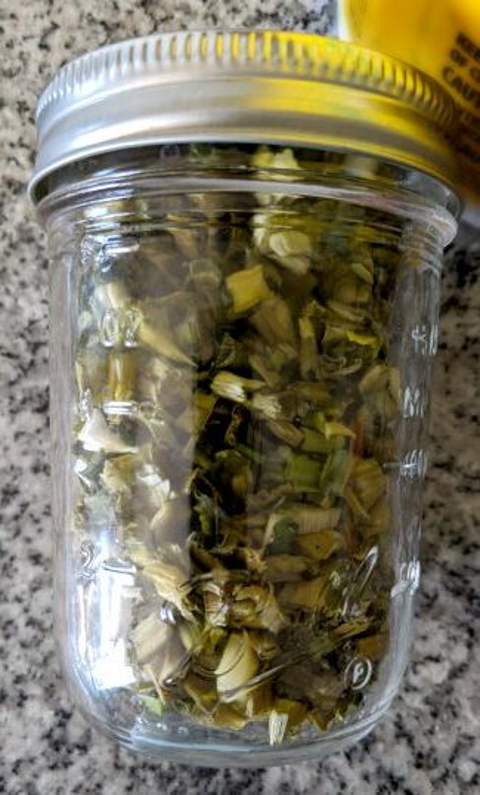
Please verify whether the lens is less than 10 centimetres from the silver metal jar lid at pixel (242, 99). Nope.
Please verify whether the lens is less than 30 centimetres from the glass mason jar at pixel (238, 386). Yep.
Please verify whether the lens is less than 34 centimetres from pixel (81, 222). Yep.
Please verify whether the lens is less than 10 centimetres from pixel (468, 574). Nope.
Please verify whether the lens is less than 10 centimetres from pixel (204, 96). Nope.
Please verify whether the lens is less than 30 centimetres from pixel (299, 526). Yep.
